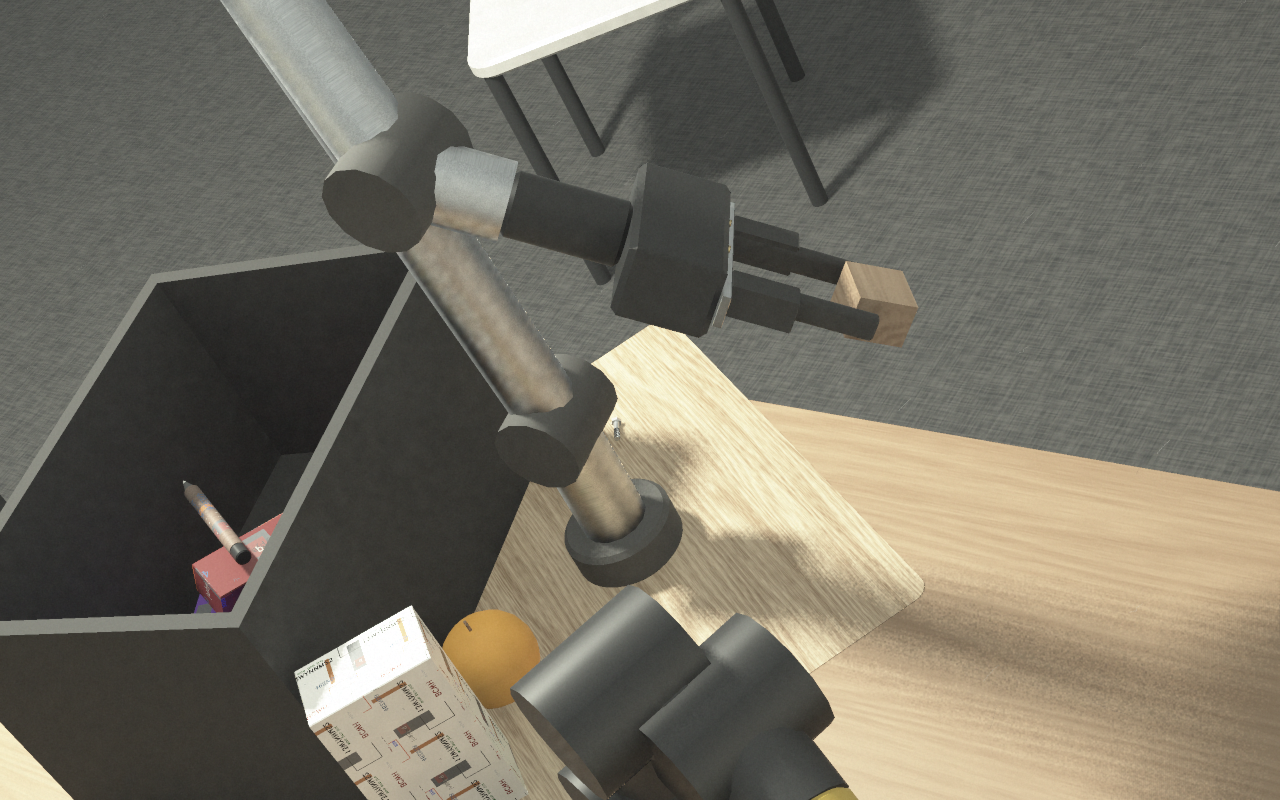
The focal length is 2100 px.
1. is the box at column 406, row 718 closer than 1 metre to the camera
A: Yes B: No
B
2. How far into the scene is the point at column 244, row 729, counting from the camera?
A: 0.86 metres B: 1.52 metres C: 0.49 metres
B
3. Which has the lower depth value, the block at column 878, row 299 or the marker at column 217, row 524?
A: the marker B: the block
B
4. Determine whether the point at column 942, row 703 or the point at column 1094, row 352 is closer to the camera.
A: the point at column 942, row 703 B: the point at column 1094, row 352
A
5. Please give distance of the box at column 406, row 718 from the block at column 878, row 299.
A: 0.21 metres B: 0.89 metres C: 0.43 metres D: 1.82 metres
C
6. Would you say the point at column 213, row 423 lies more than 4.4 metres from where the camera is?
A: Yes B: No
B
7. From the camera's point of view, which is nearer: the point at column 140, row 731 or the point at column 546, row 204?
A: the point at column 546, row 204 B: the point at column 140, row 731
A
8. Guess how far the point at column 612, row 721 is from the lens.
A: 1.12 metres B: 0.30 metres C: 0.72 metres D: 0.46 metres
A
